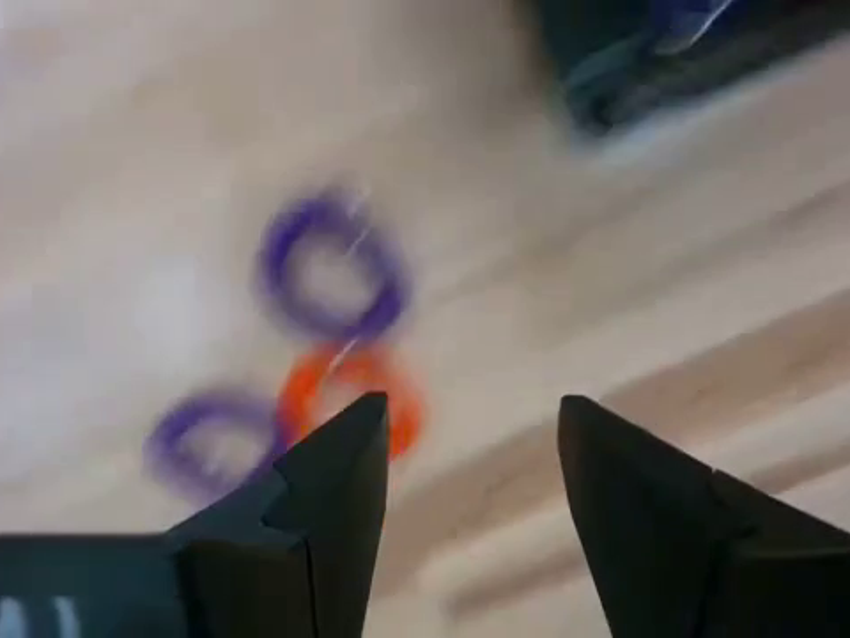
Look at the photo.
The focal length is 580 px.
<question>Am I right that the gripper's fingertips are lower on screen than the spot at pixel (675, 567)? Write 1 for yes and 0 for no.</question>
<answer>0</answer>
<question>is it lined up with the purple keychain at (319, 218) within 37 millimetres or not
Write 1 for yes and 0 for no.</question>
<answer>0</answer>
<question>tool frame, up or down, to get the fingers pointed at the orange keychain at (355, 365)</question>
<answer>Down</answer>
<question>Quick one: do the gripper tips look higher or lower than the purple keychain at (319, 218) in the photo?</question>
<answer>Lower</answer>
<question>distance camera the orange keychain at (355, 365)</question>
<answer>Roughly 227 millimetres</answer>
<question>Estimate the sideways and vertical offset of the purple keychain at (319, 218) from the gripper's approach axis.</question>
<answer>Left by 51 millimetres and up by 21 millimetres</answer>
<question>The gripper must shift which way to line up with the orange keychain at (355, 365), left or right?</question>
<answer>Left</answer>
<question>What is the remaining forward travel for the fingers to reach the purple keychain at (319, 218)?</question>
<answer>Roughly 110 millimetres</answer>
